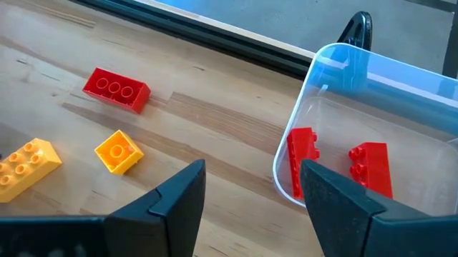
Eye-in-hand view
Going 40 cm along the direction the fingers point: short of the red block seen at (122, 91) still?
No.
Going 22 cm along the direction the fingers point: short of the small orange block seen at (119, 153) still?
No.
Need the left-right offset of the red block seen at (122, 91) wrt the fingertips. (in centimeters) Round it.
Left: 13 cm.
